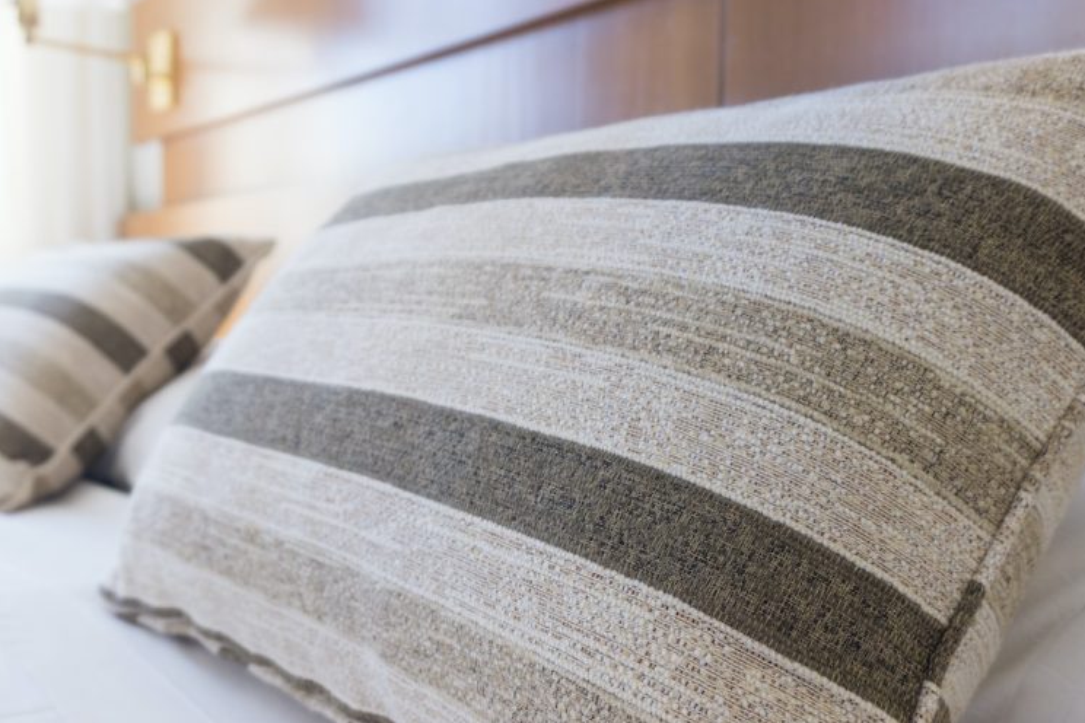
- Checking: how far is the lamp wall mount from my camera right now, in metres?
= 1.90
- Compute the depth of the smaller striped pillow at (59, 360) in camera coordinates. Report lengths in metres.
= 1.22
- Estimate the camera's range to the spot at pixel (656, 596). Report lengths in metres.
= 0.58
